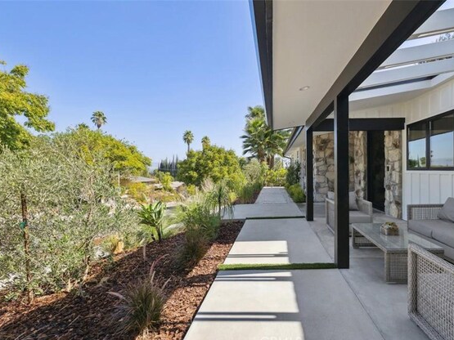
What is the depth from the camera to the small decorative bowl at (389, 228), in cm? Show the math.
Edge pixels: (380, 229), (399, 229)
True size across the line of sight ≈ 29.0 cm
Apparent size = 399 - 380 = 19 px
Focal length ≈ 240 px
Distance from the camera = focal length * true size / apparent size = 240 * 29.0 / 19 = 366.3 cm
